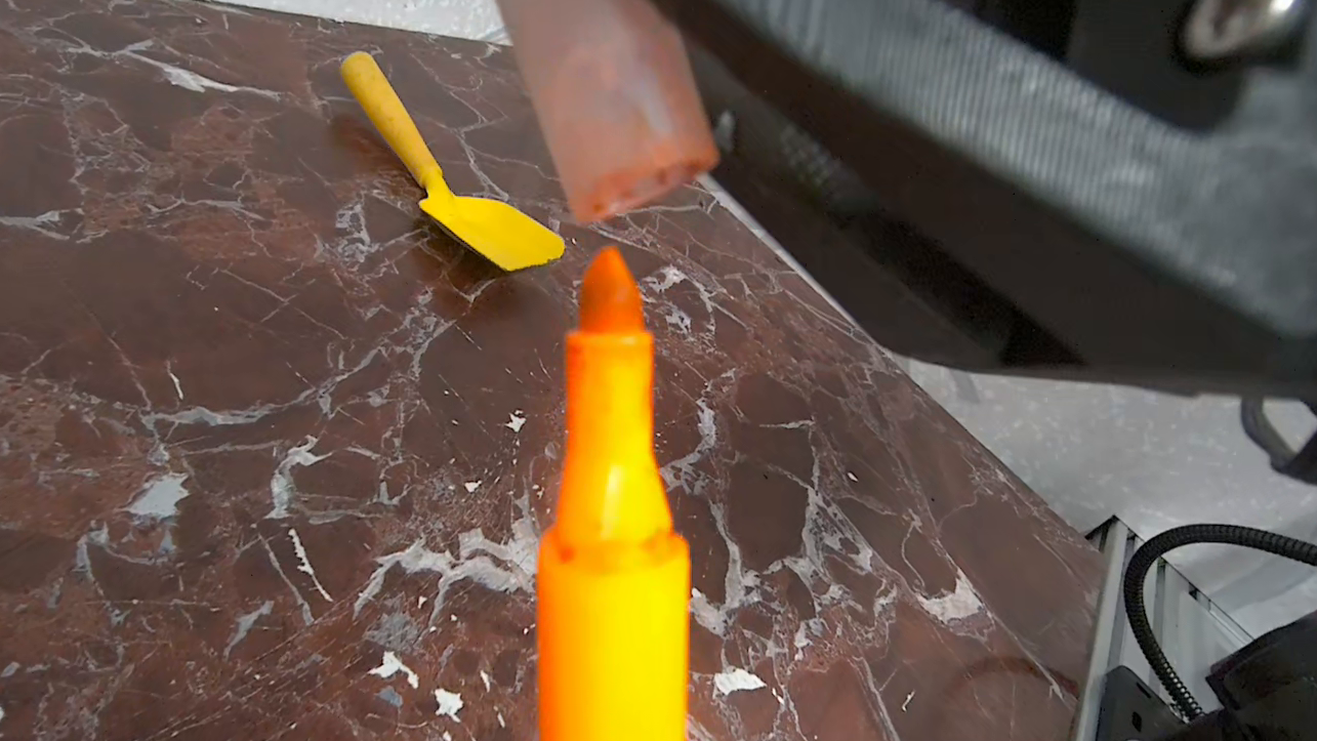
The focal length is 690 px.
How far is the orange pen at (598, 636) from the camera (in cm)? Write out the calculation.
True size: about 1.4 cm
Opposite edges: (537, 636), (688, 636)
Size in the image = 688 - 537 = 151 px
Distance = focal length * true size / size in the image = 690 * 1.4 / 151 = 6.4 cm
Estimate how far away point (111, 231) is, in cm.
31.6
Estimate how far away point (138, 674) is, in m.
0.209
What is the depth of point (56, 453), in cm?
24.1
